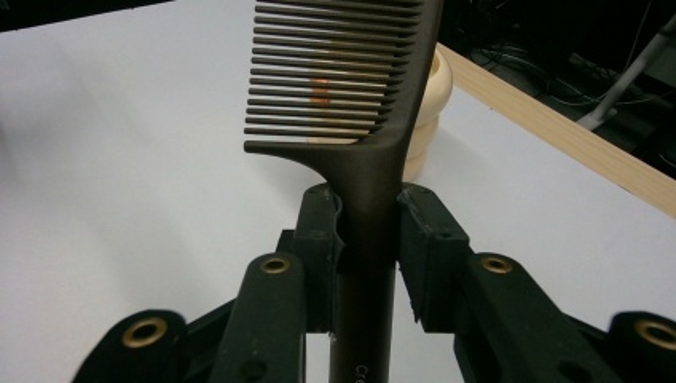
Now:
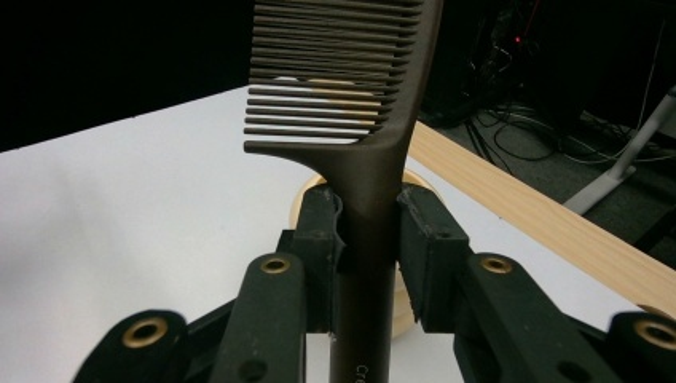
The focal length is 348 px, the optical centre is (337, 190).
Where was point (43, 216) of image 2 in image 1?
[55, 90]
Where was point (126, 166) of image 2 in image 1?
[131, 52]
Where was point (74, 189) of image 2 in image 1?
[81, 69]
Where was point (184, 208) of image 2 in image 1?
[194, 88]
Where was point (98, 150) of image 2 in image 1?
[99, 37]
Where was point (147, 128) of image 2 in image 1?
[147, 19]
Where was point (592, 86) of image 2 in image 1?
[586, 24]
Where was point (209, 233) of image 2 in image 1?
[221, 110]
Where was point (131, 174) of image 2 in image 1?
[137, 59]
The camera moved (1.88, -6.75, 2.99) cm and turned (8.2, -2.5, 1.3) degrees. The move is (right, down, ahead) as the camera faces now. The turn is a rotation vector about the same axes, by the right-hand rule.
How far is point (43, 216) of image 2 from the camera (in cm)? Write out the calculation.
Match in image 1: (55, 90)
Lens distortion: small
With the camera's turn undone = (55, 90) rotated by (-8.2, 2.5, -1.3) degrees = (85, 150)
Disparity in y = 150 - 216 = -66 px
Pixels from centre = 150 - 190 = -40 px
Depth = (focal length · move down - pixels from centre · move ahead) / disparity = (348 · (-6.75) - (-40) · 2.99) / (-66) = (-2349 - (-119.6)) / (-66) = -2229.4 / (-66) = 33.8 cm
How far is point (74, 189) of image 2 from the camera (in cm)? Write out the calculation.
Match in image 1: (81, 69)
Lens distortion: small
With the camera's turn undone = (81, 69) rotated by (-8.2, 2.5, -1.3) degrees = (110, 130)
Disparity in y = 130 - 189 = -59 px
Pixels from centre = 130 - 190 = -60 px
Depth = (focal length · move down - pixels from centre · move ahead) / disparity = (348 · (-6.75) - (-60) · 2.99) / (-59) = (-2349 - (-179.4)) / (-59) = -2169.6 / (-59) = 36.8 cm
